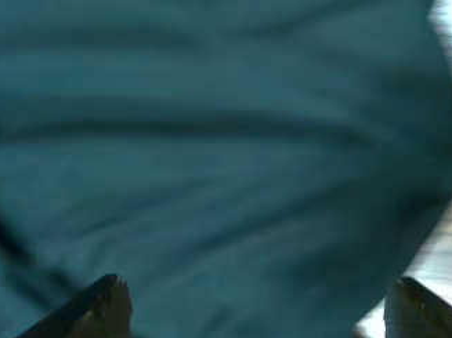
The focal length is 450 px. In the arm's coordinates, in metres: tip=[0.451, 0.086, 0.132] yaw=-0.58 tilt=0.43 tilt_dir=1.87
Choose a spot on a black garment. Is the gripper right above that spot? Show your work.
Black garment: at (156, 108)
Where the gripper would land: (351, 164)
Gap right in the image ≈ -0.112 m
Gap up in the image ≈ 0.025 m
Image right, in the arm's axes = (cos(yaw), sin(yaw)) = (cos(-0.58), sin(-0.58)) = (0.836, -0.548)
Image up, in the arm's axes = (-sin(yaw), cos(yaw)) = (0.548, 0.836)
Move = gap right * image right + gap up * image up = -0.112 * (0.836, -0.548) + 0.025 * (0.548, 0.836) = (-0.080, 0.082) m
Goal = tip + move = (0.451, 0.086) + (-0.080, 0.082) = (0.371, 0.168) m
Length of the move = sqrt((-0.080)^2 + 0.082^2) = 0.115 m
Lined up (within 0.02 m)? 0.115 >= 0.02, so no
